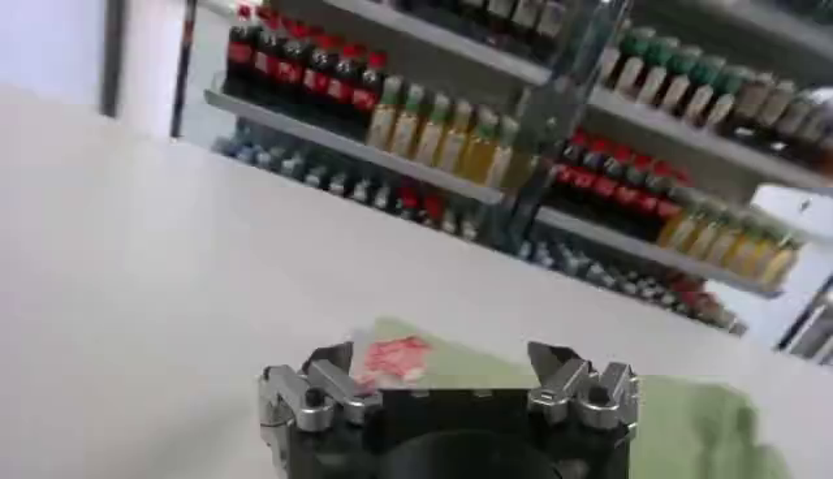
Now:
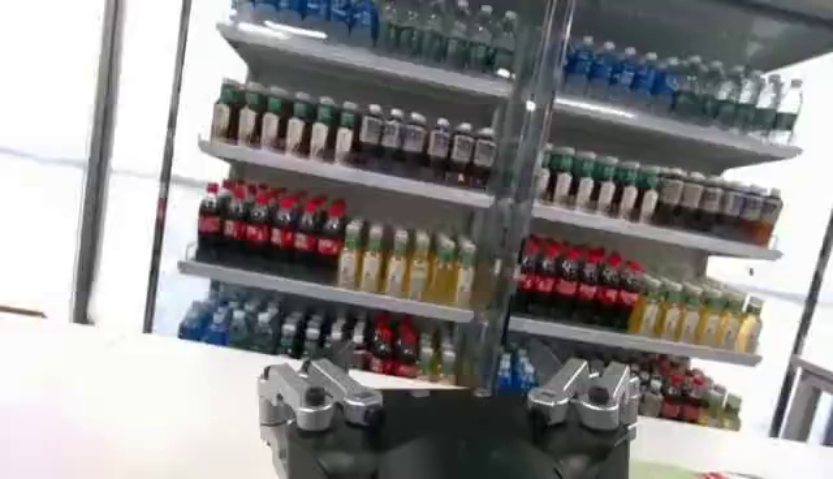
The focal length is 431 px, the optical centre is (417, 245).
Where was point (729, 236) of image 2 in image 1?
[797, 161]
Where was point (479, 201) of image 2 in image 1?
[533, 75]
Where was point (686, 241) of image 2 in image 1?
[745, 161]
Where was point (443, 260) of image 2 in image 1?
[481, 135]
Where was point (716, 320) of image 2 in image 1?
[749, 249]
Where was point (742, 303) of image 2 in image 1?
[781, 238]
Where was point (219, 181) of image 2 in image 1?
[252, 6]
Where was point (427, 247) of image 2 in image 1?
[467, 118]
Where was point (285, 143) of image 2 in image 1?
out of view
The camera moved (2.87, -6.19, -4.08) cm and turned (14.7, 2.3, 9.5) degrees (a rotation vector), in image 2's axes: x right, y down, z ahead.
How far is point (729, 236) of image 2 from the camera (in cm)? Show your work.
In image 1: (797, 161)
Lens distortion: small
Corrected for the turn = (797, 161) rotated by (-14.7, -2.3, -9.5) degrees = (747, 217)
Shift in y = 217 - 236 = -19 px
Pixels from centre = 217 - 245 = -28 px
Depth = (focal length · move down - pixels from centre · move ahead) / shift = (431 · (-6.19) - (-28) · (-4.08)) / (-19) = (-2667.89 - 114.24) / (-19) = -2782.13 / (-19) = 146.4 cm
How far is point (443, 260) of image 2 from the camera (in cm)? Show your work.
In image 1: (481, 135)
Lens distortion: small
Corrected for the turn = (481, 135) rotated by (-14.7, -2.3, -9.5) degrees = (452, 240)
Shift in y = 240 - 260 = -20 px
Pixels from centre = 240 - 245 = -5 px
Depth = (focal length · move down - pixels from centre · move ahead) / shift = (431 · (-6.19) - (-5) · (-4.08)) / (-20) = (-2667.89 - 20.4) / (-20) = -2688.29 / (-20) = 134.4 cm
